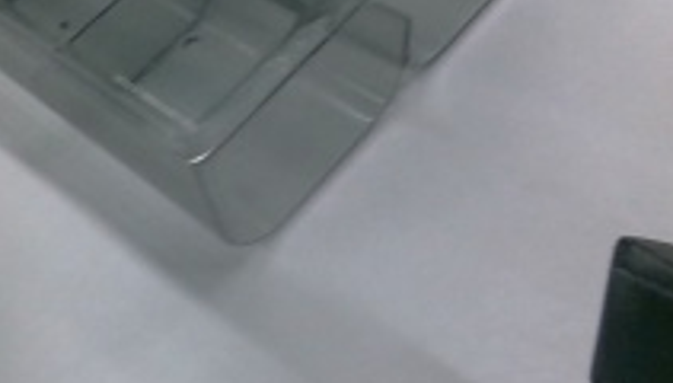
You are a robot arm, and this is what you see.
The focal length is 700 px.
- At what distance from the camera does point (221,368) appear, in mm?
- approx. 142mm
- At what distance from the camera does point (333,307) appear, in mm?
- approx. 148mm
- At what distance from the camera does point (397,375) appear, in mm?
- approx. 141mm
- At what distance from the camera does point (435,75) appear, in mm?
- approx. 179mm
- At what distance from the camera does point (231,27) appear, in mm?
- approx. 189mm
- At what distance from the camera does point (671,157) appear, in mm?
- approx. 163mm
